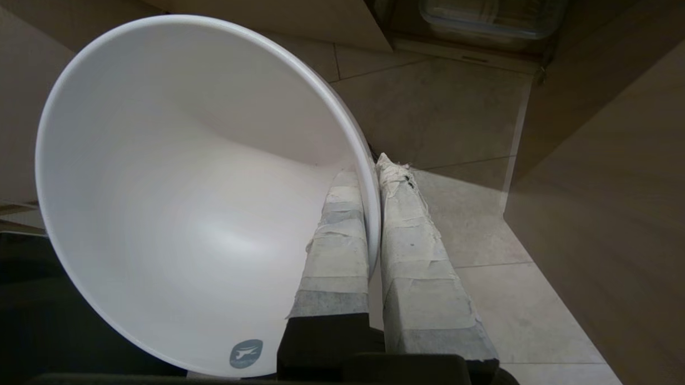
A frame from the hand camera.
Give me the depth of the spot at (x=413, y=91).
1136 mm
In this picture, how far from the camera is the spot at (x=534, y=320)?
1146 mm
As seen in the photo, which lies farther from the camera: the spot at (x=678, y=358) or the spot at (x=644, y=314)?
the spot at (x=644, y=314)
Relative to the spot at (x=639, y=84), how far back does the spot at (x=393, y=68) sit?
728 mm
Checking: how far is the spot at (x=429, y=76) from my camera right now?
1117 mm
